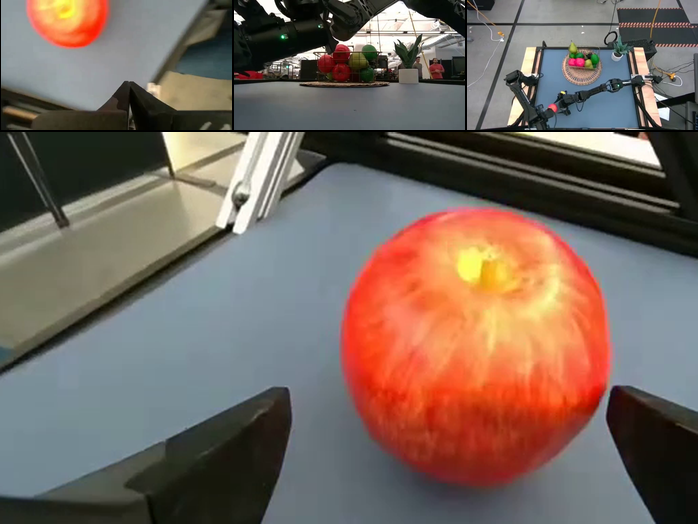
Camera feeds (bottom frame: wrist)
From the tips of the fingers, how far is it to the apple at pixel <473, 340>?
2.4 centimeters
